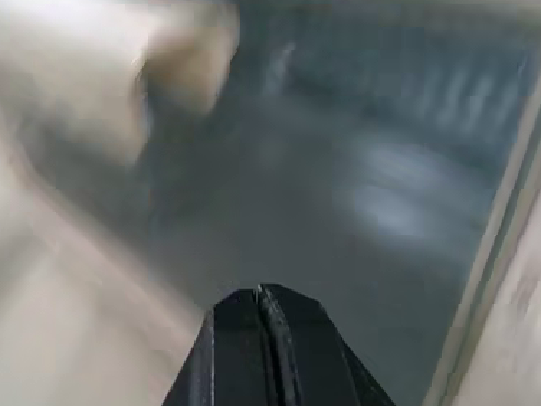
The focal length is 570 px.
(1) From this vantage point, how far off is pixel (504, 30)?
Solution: Around 4.2 in.
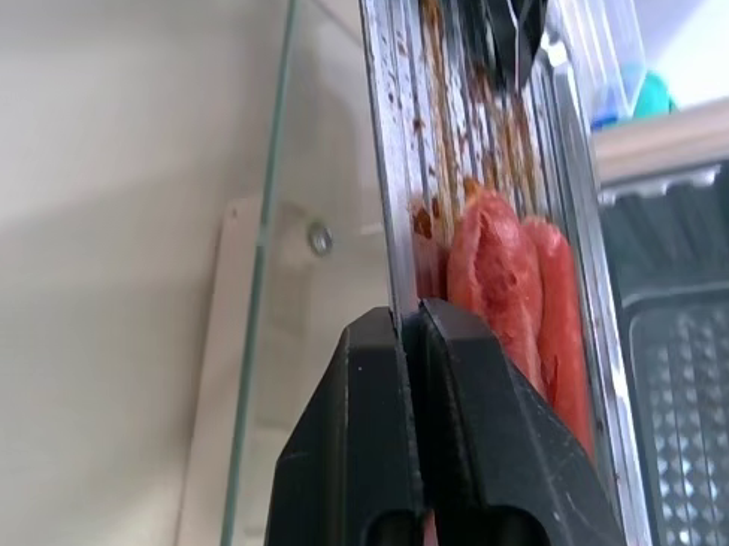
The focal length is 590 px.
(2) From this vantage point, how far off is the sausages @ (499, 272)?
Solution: Around 4.5 in.
